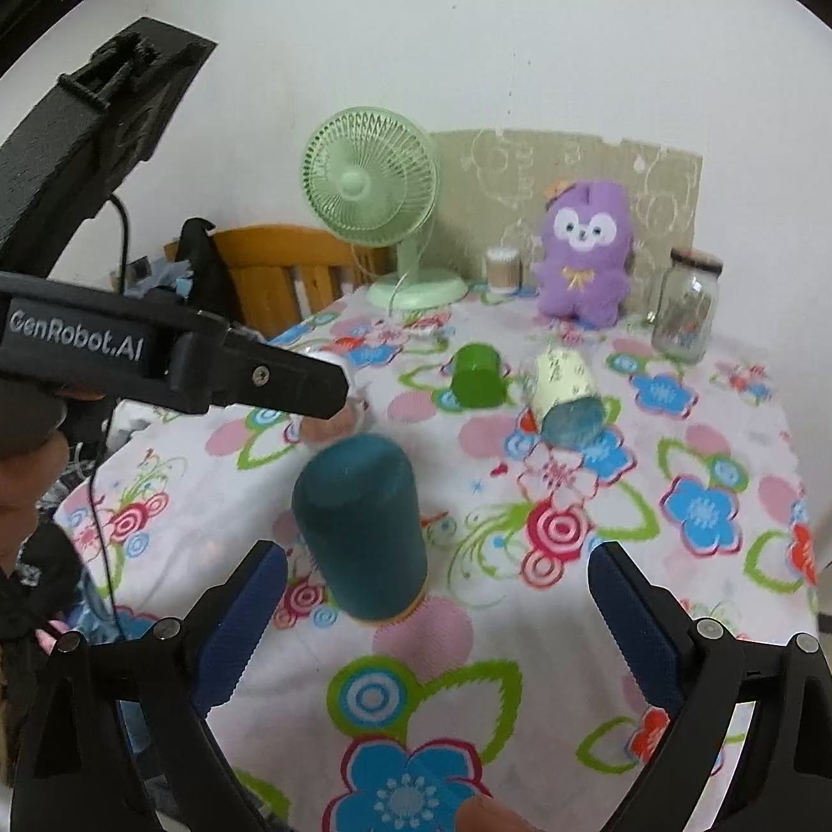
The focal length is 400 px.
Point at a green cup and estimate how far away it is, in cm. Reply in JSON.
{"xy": [477, 385], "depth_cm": 36.3}
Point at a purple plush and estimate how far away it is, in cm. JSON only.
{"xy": [587, 226], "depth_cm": 45.8}
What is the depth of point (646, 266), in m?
0.508
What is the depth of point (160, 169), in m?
0.867
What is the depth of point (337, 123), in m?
0.394
